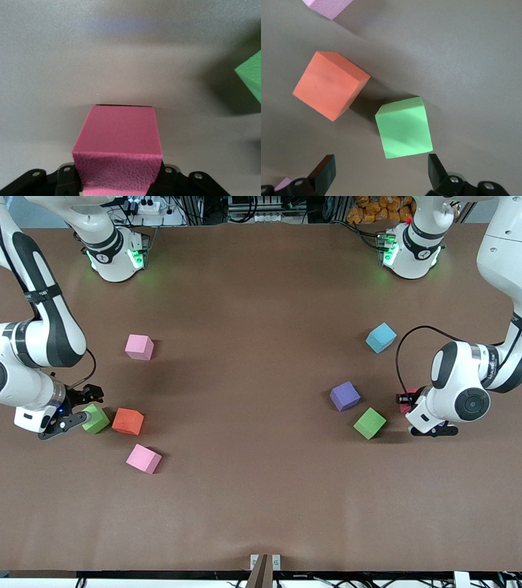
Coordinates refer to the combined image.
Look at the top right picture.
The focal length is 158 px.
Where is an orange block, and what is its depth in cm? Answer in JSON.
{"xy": [330, 84], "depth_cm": 18.0}
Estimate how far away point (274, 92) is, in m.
0.251
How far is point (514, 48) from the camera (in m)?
0.212
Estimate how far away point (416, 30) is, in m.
0.215
